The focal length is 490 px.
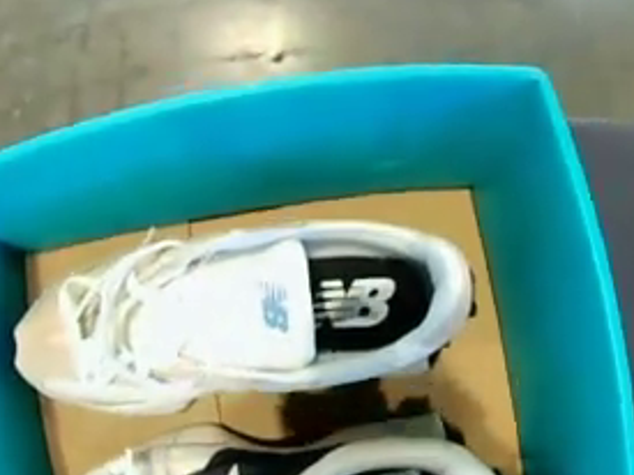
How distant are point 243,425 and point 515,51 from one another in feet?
4.729

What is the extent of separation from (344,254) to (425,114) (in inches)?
3.70

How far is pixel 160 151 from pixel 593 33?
170.7 centimetres

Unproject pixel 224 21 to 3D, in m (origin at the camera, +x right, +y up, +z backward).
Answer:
(-0.288, 0.666, -1.370)

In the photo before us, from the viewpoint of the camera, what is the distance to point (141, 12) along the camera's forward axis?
138.3 cm

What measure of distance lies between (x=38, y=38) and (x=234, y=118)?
1586 millimetres

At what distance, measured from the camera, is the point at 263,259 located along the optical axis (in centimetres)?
23.6

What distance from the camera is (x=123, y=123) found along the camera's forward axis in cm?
22.3

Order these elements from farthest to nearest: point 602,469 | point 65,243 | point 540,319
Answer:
1. point 65,243
2. point 540,319
3. point 602,469

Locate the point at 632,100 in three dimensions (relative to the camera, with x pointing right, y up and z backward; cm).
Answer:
(103.1, 51.4, -134.6)

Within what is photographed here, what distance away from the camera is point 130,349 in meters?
0.232

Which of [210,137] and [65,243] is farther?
[65,243]

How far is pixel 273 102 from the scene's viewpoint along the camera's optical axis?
23.6 centimetres

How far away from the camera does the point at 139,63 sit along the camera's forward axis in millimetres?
1327

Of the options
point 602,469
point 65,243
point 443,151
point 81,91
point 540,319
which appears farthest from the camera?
point 81,91

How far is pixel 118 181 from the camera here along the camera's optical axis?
27.3 centimetres

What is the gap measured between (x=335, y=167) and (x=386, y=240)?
8.8 centimetres

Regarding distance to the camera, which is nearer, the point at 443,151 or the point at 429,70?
the point at 429,70

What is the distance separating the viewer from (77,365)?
0.241 meters

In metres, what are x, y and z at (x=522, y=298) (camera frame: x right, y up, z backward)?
(0.134, -0.037, -0.296)

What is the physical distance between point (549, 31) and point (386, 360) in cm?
158.6

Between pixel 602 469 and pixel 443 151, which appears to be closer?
pixel 602 469

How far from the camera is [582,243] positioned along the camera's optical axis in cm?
21.9
